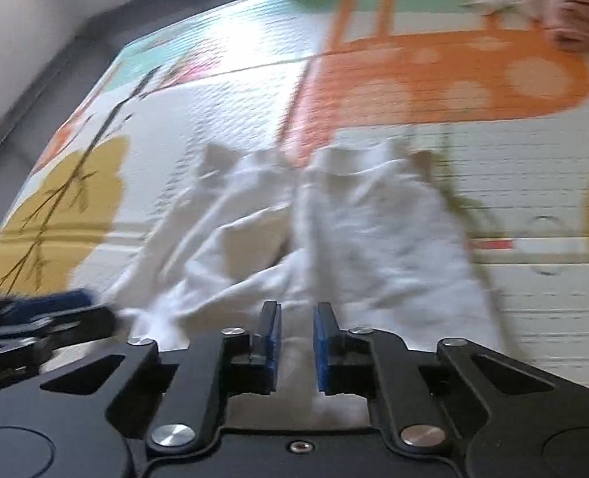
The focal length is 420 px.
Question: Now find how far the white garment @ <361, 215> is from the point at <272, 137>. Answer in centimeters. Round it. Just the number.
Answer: 19

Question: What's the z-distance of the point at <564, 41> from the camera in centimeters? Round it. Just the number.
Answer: 37

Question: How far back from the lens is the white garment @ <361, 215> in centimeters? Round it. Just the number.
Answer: 30

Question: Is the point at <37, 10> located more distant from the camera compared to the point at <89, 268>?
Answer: yes

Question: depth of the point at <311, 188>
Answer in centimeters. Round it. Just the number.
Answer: 32

